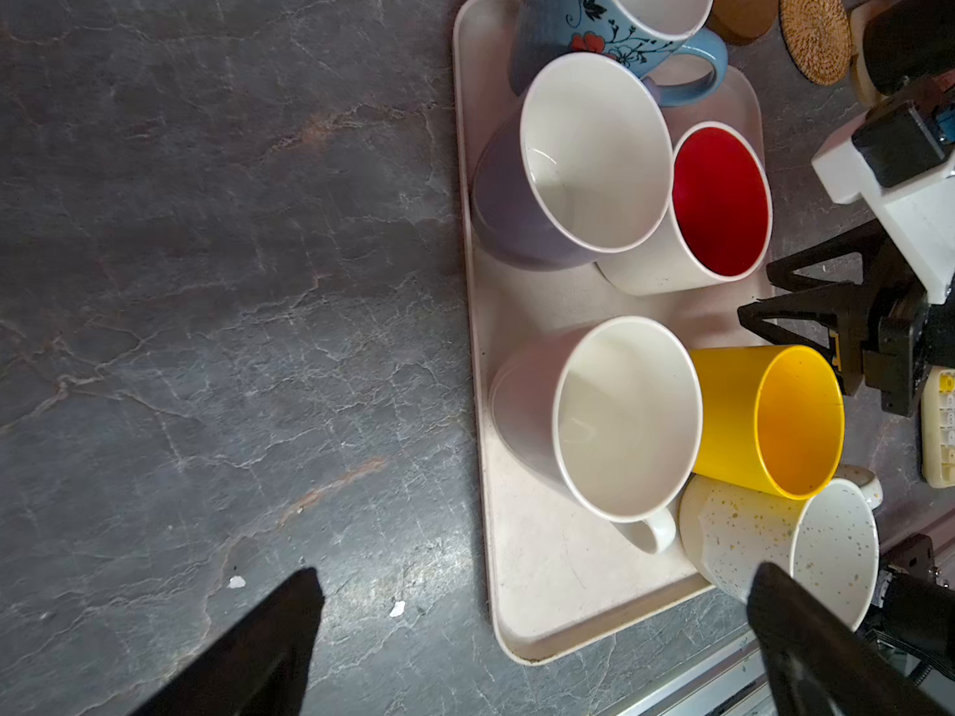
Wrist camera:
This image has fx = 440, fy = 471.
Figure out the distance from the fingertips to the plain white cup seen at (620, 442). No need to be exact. 15 cm
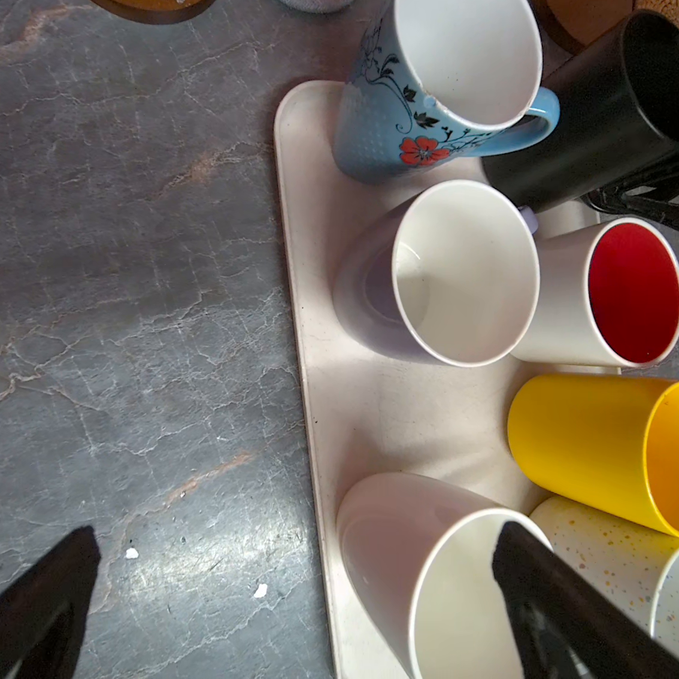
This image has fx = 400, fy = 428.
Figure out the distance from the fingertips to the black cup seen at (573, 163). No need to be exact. 27 cm
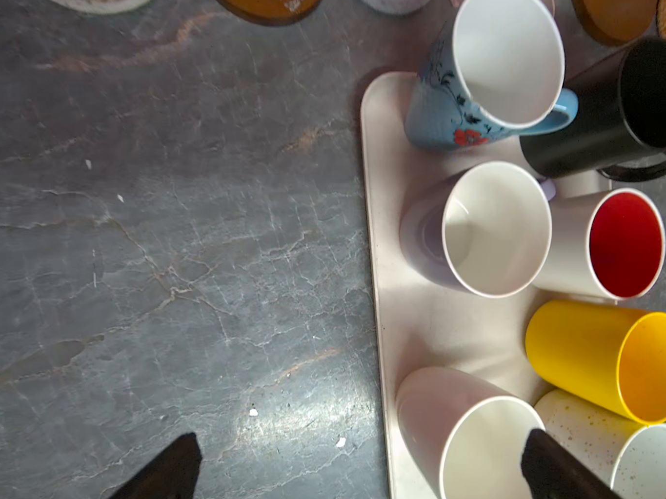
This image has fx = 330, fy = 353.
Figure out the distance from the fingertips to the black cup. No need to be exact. 28 cm
